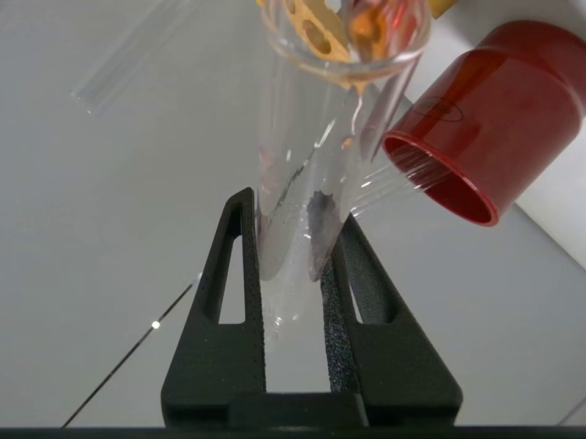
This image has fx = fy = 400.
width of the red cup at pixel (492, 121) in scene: 7.4 cm
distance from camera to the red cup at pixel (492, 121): 19.5 cm
